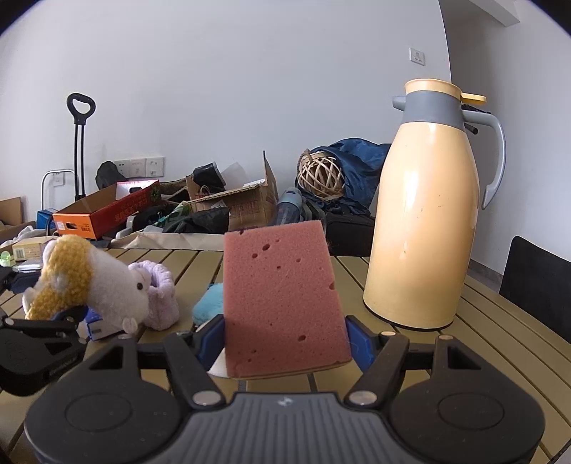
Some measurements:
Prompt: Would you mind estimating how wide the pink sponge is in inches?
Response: Maybe 2.5 in.

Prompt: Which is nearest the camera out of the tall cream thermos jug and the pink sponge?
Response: The pink sponge, I think.

